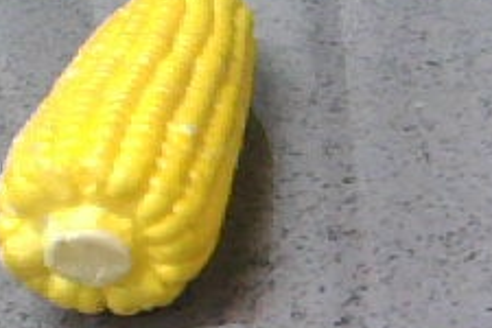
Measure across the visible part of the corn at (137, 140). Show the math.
Real span ≈ 4.8 cm
Edge pixels: (41, 102), (232, 178)
Span in pixels = sqrt((232 - 41)^2 + (178 - 102)^2) = 206 px
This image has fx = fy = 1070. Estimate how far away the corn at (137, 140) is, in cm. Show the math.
Depth = focal length * real span / span in pixels = 1070 * 4.8 / 206 = 24.9 cm
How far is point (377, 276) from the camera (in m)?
0.267
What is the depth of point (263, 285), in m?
0.265
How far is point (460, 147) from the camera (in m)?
0.323
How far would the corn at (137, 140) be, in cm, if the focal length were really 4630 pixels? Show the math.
Depth = focal length * real span / span in pixels = 4630 * 4.8 / 206 = 107.9 cm
